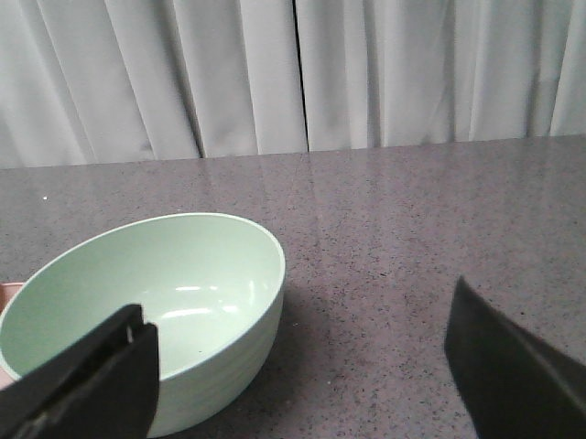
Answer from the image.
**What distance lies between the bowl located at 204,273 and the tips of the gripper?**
Something like 312 mm.

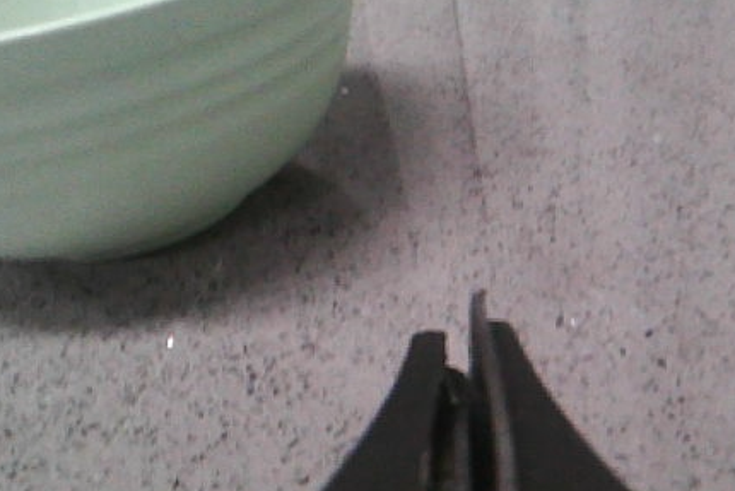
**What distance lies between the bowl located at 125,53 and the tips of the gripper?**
Something like 135 mm.

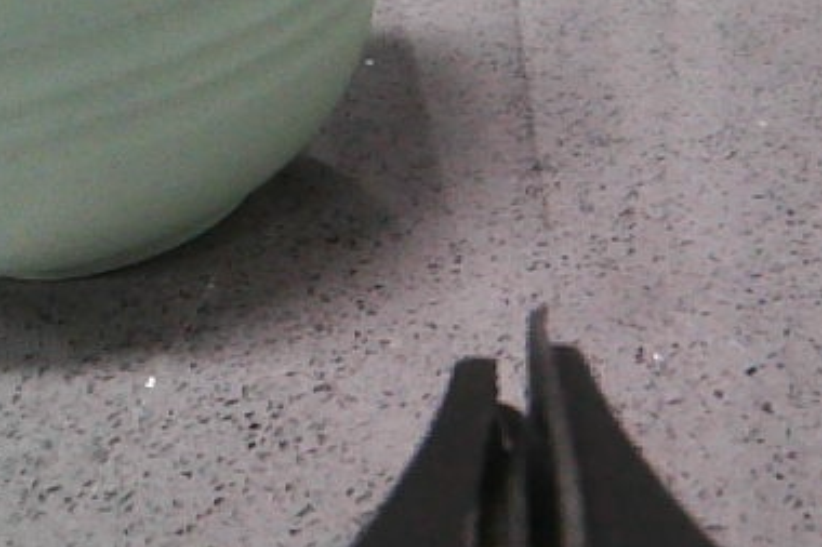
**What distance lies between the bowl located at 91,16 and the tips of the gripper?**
Something like 135 mm.

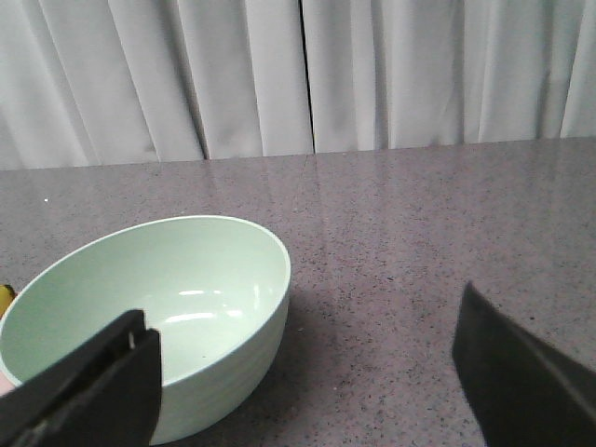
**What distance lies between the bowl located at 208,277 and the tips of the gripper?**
Something like 311 mm.

